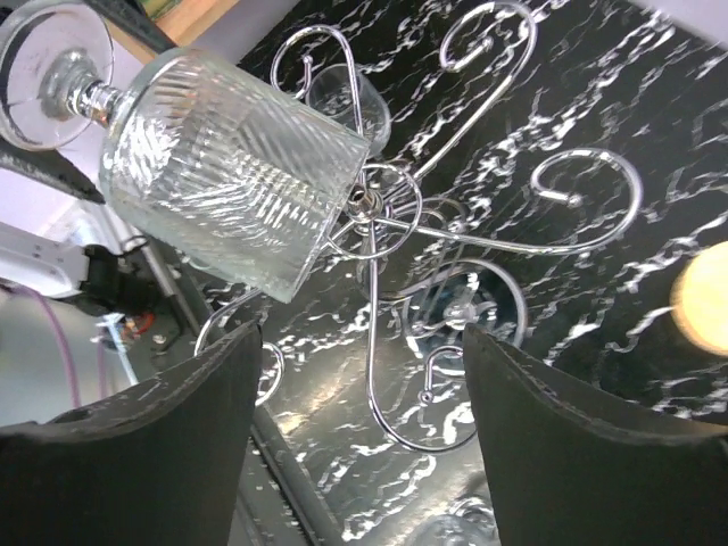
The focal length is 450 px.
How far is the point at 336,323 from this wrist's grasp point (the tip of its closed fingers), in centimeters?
44.4

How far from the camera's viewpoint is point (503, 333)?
509 mm

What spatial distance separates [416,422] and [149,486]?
47.4cm

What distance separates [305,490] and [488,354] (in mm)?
501

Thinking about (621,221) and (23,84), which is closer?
(23,84)

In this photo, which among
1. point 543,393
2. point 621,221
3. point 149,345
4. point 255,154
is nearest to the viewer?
point 543,393

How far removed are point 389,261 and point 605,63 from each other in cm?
36.8

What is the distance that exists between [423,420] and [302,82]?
0.560 metres

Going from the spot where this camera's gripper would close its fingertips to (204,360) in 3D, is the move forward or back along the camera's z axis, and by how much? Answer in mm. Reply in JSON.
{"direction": "back", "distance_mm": 40}

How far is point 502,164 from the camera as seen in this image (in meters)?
0.567

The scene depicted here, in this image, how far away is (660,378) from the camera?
0.443 meters

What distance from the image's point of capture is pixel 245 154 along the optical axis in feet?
0.442

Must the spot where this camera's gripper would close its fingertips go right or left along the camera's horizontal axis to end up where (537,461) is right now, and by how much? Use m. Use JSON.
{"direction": "right", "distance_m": 0.035}

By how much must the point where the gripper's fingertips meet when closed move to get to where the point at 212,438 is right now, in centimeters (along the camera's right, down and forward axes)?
(-3.4, 1.7, -4.9)

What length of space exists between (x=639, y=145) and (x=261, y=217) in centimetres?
52.8

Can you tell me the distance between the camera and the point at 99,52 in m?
0.153

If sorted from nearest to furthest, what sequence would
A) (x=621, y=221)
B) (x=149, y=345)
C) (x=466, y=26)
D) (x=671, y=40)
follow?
1. (x=621, y=221)
2. (x=671, y=40)
3. (x=466, y=26)
4. (x=149, y=345)

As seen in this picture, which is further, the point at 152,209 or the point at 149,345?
the point at 149,345

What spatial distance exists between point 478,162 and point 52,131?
19.91 inches

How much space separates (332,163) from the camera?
147 millimetres

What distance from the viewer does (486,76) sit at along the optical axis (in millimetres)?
610

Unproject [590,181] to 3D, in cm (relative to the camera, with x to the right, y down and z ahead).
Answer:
(26.2, -11.3, 52.1)

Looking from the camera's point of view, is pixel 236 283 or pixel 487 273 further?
pixel 236 283

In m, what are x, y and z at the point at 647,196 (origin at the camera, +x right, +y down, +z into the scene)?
(0.312, -0.091, 0.493)

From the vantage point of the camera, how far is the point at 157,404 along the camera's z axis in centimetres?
8.2

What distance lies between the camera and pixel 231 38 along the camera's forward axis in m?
0.770

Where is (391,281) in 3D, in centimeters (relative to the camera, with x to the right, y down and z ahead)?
(3.0, 0.5, 57.7)
